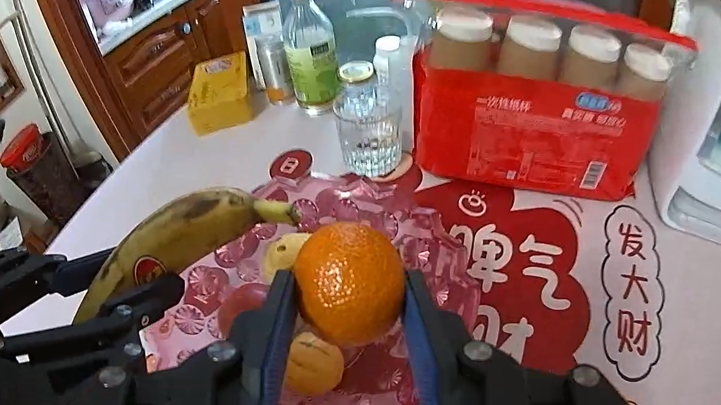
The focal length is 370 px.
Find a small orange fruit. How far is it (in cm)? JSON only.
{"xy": [347, 271], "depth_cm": 10.8}
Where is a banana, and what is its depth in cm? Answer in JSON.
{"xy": [195, 224], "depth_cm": 17.8}
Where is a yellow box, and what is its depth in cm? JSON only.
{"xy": [219, 104], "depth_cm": 54.7}
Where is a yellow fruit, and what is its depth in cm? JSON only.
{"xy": [314, 370], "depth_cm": 25.4}
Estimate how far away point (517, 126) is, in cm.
34.7
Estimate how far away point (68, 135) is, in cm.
122.9
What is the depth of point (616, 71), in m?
0.284
